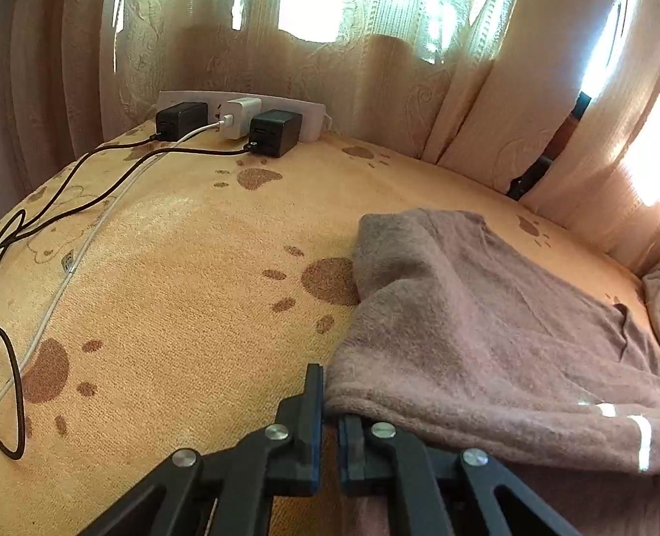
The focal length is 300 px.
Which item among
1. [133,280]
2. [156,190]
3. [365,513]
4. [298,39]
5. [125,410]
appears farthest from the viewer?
[298,39]

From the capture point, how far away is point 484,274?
0.690ft

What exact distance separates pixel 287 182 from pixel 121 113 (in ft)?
1.173

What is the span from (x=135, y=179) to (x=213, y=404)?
234 mm

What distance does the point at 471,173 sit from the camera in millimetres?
363

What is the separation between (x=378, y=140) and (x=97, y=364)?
0.405 metres

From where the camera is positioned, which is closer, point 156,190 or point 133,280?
point 133,280

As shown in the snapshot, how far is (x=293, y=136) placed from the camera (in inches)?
12.64

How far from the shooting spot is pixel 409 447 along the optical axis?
0.067 m

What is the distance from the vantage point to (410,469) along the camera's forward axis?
59 millimetres

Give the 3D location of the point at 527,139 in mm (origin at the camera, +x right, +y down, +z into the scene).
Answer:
(244, -167, 289)

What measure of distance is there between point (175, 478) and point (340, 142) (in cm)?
38.9

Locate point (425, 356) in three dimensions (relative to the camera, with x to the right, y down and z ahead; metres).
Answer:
(0.041, 0.037, 0.119)

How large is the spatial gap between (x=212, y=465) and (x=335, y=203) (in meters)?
0.222

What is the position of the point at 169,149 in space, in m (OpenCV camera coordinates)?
(-0.142, -0.109, 0.226)

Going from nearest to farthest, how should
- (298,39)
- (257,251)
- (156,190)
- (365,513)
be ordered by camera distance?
(365,513) < (257,251) < (156,190) < (298,39)

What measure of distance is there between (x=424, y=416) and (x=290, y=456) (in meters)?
0.050

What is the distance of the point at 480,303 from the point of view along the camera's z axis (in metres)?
0.185

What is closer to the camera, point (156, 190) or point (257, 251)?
point (257, 251)

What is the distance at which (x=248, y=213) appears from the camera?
0.222m

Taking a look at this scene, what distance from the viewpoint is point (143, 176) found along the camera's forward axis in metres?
0.245

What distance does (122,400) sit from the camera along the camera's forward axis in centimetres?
10.5

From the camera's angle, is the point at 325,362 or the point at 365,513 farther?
the point at 325,362
